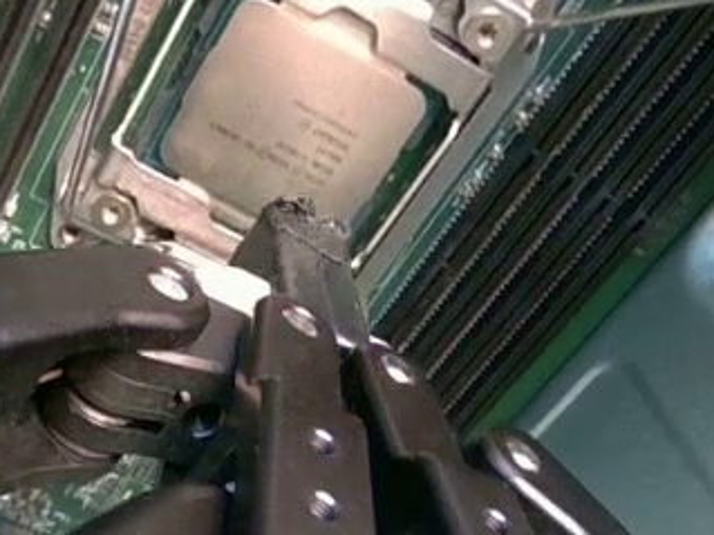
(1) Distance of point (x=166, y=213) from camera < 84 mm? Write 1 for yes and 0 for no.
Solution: 0
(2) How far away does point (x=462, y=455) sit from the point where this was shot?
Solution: around 11 cm
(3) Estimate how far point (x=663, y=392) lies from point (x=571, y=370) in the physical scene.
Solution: around 3 cm
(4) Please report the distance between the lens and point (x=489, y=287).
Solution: around 21 cm
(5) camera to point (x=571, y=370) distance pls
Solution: around 22 cm
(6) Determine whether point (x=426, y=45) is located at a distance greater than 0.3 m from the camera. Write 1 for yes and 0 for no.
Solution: 0
